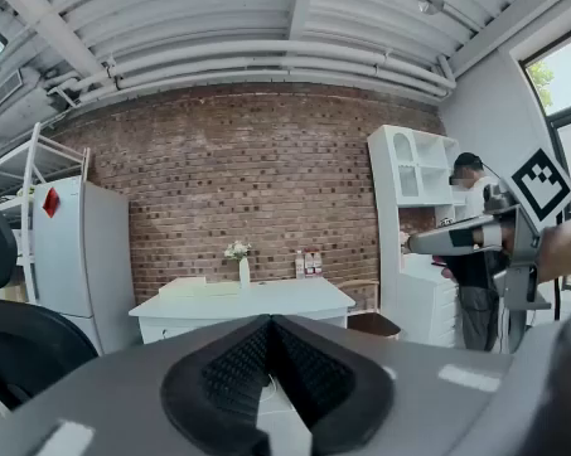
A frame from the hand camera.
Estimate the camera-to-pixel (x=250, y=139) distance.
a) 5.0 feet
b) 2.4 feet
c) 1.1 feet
a
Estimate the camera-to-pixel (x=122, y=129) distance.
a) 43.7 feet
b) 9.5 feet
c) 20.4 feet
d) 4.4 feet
d
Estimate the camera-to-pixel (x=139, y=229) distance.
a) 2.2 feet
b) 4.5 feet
b
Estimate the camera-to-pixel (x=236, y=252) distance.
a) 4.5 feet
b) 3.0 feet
a
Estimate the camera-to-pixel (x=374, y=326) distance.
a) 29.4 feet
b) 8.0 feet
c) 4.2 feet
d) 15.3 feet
c
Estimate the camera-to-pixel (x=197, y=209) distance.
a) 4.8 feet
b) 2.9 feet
a
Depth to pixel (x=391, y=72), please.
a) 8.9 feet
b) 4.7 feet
b
